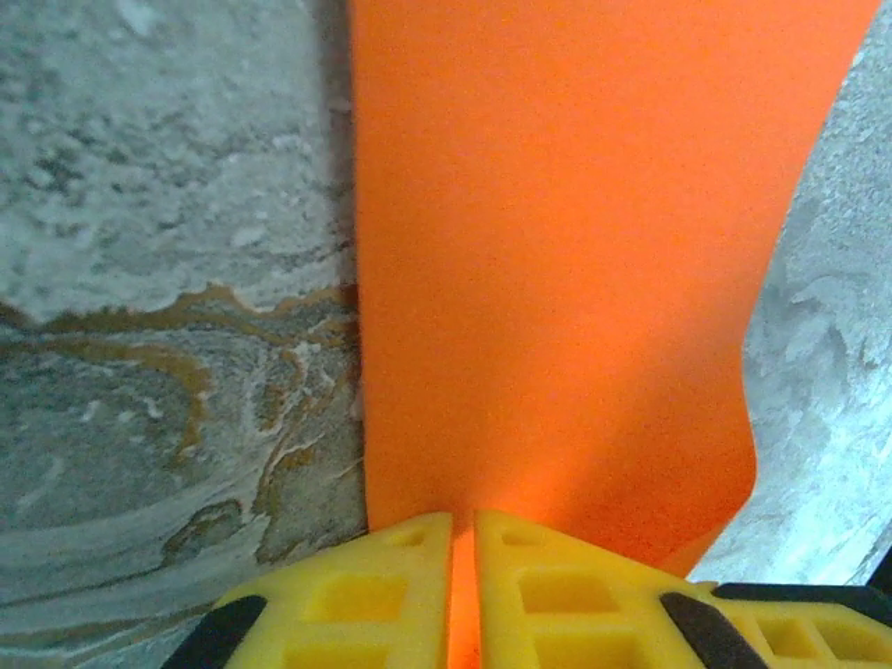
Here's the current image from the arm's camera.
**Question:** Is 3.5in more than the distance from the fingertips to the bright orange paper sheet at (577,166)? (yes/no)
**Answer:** Yes

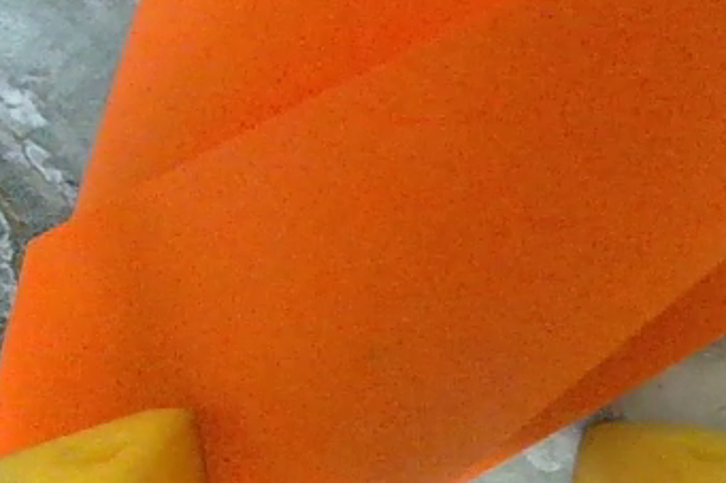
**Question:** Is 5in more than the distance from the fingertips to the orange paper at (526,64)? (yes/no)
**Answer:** Yes

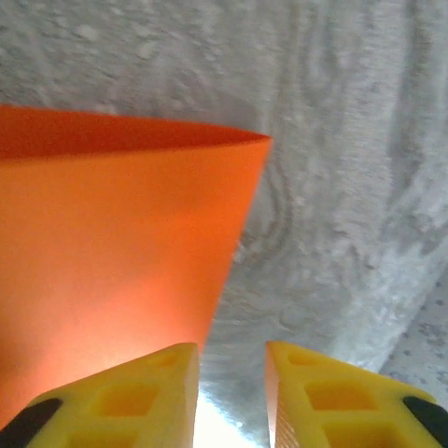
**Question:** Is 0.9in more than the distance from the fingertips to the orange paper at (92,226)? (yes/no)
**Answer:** No

